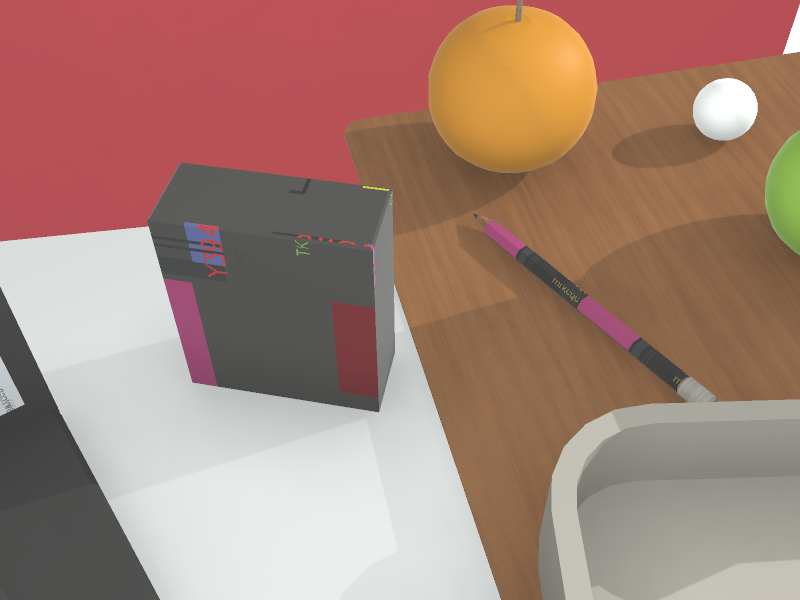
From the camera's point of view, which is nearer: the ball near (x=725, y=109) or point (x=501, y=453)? Point (x=501, y=453)
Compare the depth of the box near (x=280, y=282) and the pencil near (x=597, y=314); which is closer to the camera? The box
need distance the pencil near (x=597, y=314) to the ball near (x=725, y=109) 132 millimeters
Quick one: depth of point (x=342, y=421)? 330 millimeters
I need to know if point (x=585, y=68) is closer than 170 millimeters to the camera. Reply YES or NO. NO
